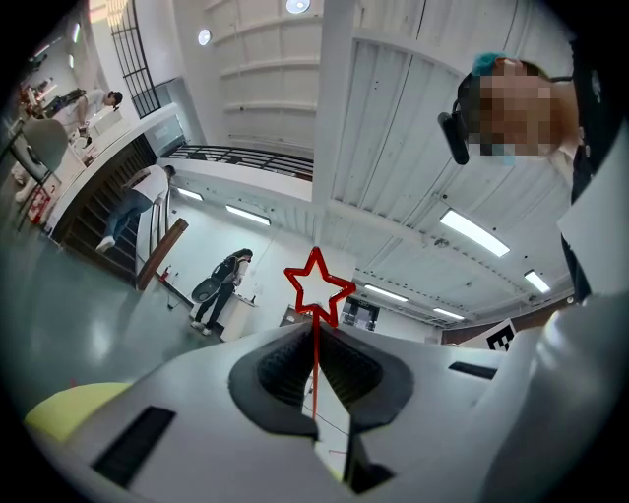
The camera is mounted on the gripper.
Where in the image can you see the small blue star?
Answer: Not in the image
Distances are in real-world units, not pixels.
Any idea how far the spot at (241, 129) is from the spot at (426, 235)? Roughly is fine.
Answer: 24 ft
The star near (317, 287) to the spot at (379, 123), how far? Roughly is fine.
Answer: 8 ft
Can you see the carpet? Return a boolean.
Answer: False
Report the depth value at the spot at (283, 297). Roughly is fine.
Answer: 8 ft
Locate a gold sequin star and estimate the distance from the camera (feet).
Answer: No gold sequin star in this image
